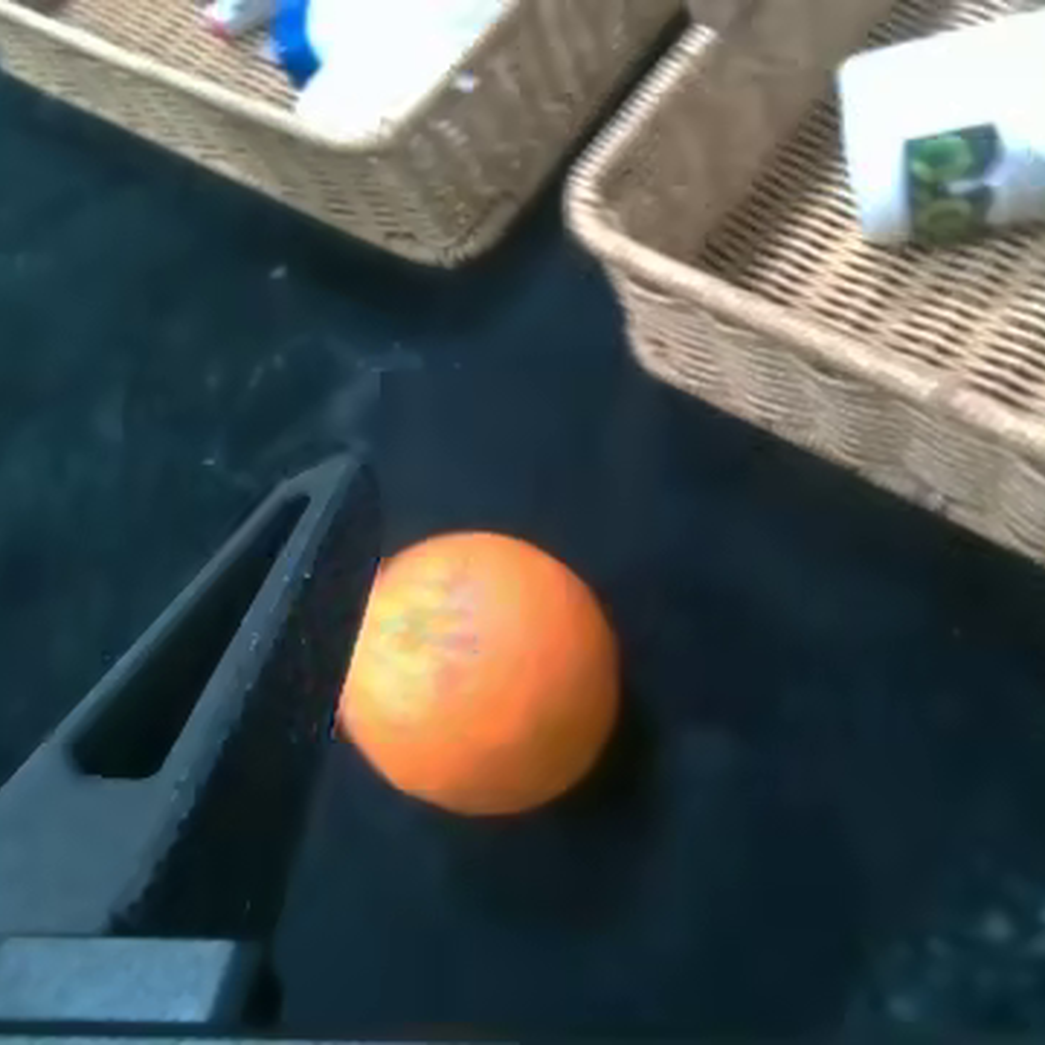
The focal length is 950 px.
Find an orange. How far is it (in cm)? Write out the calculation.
Pixel: (480, 686)
Edges: (447, 809), (525, 544)
Size in the image = √((525 − 447)² + (809 − 544)²) = 276 px
Actual size ≈ 6.9 cm
Distance from the camera = focal length × actual size ÷ size in the image = 950 × 6.9 ÷ 276 = 23.8 cm
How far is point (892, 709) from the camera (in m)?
0.259
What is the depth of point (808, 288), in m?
0.324
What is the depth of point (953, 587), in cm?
27.0
